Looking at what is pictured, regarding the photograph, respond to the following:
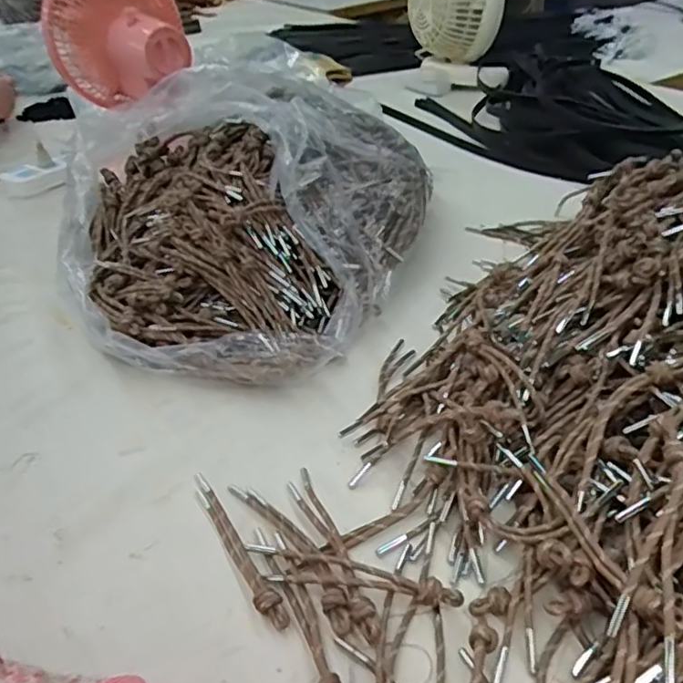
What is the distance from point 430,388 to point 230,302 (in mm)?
227

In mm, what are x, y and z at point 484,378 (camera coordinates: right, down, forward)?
(118, 31, 497)

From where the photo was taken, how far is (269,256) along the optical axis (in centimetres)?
62.4

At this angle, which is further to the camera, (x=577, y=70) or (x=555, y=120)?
(x=577, y=70)

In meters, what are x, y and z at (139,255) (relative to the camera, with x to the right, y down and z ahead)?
(-0.227, -0.096, 0.697)

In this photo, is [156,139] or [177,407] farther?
[156,139]

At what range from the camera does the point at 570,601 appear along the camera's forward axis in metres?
0.35

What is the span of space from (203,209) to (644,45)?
132.3 cm

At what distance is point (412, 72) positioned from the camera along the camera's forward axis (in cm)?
139.8

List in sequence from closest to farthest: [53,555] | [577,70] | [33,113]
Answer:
[53,555] → [577,70] → [33,113]

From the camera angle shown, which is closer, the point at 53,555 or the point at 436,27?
the point at 53,555

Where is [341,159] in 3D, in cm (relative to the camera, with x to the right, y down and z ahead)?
(0.0, -21.2, 71.8)

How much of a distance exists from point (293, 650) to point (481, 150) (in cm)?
82.5

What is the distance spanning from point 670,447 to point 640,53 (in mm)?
1410

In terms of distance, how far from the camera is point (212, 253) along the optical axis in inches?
24.49

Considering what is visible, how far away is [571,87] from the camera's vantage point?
120.8cm

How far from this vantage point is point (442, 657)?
356 millimetres

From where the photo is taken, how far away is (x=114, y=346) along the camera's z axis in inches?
23.22

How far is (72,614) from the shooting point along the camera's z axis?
0.41 m

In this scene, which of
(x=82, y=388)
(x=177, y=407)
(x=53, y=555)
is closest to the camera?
(x=53, y=555)

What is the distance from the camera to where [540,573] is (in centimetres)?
38.0

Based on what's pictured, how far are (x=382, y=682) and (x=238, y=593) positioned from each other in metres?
0.11

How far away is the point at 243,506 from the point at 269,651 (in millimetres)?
118
